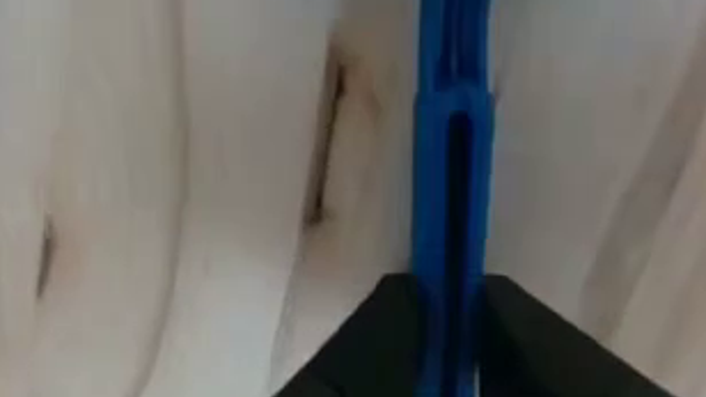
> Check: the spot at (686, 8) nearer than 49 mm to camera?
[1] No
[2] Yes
[1] No
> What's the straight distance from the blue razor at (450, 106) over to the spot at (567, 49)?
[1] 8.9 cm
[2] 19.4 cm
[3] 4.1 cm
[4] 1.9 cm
[4] 1.9 cm
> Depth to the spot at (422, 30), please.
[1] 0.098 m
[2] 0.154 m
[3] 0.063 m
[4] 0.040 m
[1] 0.098 m
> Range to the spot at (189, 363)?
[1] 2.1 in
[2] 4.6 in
[2] 4.6 in
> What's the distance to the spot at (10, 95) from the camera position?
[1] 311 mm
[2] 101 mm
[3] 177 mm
[2] 101 mm
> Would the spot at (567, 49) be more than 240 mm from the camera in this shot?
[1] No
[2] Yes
[1] No
